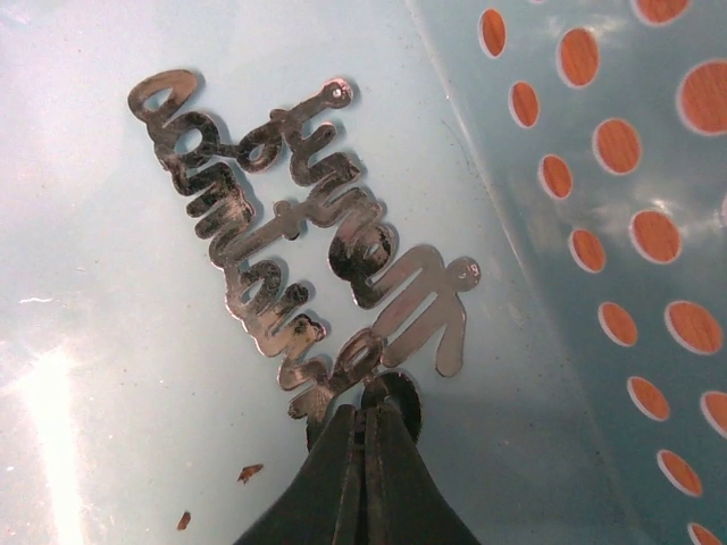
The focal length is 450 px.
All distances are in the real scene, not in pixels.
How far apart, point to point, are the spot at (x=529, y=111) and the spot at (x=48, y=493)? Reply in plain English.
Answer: My estimate is 12.1 cm.
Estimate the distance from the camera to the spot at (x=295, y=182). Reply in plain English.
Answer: Close to 9.6 cm.
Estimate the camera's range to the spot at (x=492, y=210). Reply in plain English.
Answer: I'd say 10.0 cm.
